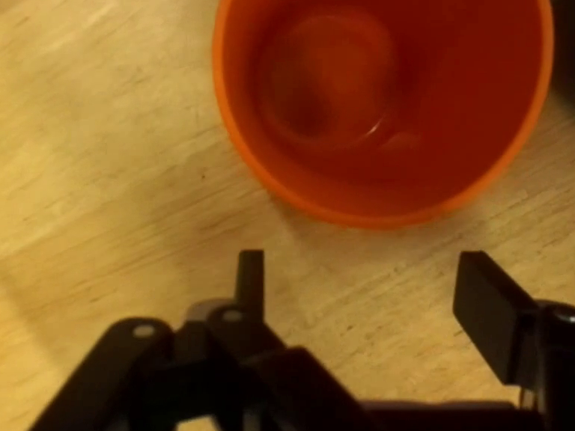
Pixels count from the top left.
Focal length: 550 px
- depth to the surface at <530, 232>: 22.0 centimeters
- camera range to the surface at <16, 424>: 22.1 centimeters
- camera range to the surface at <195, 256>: 21.3 centimeters
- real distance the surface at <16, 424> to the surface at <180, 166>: 12.7 centimeters
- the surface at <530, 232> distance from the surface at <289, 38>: 12.0 centimeters
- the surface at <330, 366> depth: 22.4 centimeters
